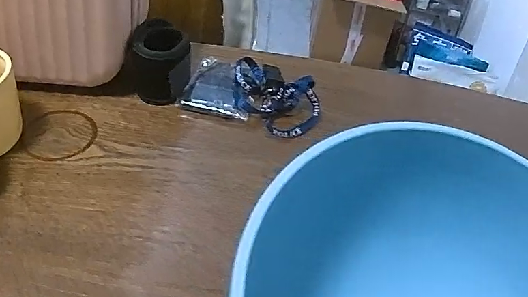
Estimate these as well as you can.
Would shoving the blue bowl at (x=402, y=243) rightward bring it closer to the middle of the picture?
no
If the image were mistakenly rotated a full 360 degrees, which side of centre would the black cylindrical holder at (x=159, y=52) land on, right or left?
left
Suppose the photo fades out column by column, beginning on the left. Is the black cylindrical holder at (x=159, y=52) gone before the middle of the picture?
yes
